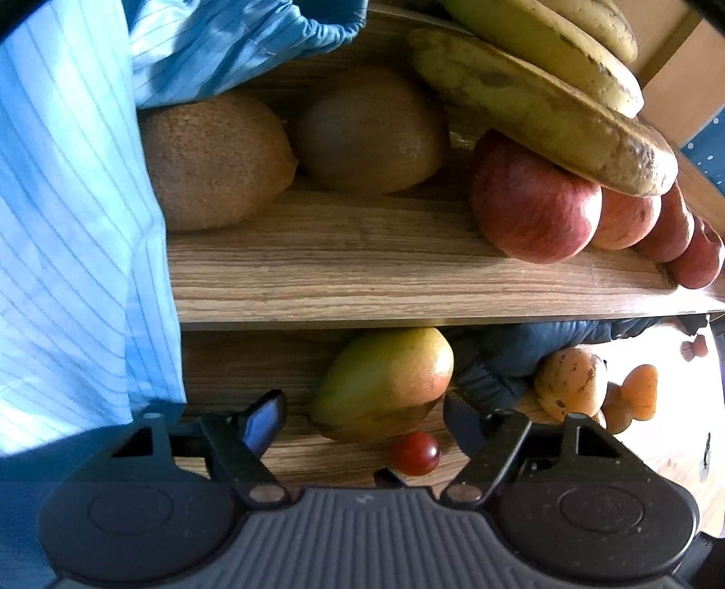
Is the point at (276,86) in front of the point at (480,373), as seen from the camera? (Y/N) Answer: Y
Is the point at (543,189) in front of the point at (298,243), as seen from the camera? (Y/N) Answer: Y
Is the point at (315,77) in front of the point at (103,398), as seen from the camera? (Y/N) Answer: N
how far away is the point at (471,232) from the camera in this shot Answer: 14.7 centimeters
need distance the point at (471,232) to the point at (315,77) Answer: 9.6 centimeters
